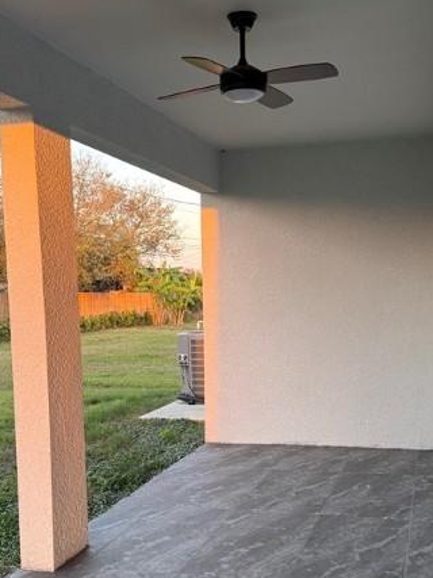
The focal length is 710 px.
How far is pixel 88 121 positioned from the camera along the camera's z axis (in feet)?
12.7

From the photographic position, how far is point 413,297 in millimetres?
5634

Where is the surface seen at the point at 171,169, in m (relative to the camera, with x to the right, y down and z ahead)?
(-0.31, -0.82, 5.04)

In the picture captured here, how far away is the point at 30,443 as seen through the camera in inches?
136

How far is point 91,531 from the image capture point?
3961 millimetres

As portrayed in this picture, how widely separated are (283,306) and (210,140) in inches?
57.7

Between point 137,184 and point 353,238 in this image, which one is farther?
point 137,184

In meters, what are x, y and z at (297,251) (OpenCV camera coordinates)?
(0.67, -0.31, 5.93)

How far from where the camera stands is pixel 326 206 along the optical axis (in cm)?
587

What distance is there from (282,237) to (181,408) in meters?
2.91

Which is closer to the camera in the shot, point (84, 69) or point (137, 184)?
point (84, 69)

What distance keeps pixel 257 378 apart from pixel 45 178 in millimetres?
3054

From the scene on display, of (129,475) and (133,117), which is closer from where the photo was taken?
(133,117)

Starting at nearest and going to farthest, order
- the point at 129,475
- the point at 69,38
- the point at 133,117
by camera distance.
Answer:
the point at 69,38 → the point at 133,117 → the point at 129,475

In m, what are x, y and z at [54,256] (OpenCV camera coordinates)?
(-0.80, -0.16, 3.56)

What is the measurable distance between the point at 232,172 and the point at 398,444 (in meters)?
2.66

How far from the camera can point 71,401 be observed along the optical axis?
363 cm

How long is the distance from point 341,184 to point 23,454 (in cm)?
349

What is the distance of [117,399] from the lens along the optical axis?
8394 millimetres

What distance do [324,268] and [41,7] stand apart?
133 inches

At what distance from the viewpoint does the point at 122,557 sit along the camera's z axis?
11.7 feet

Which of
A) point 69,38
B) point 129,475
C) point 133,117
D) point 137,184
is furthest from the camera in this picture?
point 137,184

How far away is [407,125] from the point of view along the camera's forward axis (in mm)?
5270
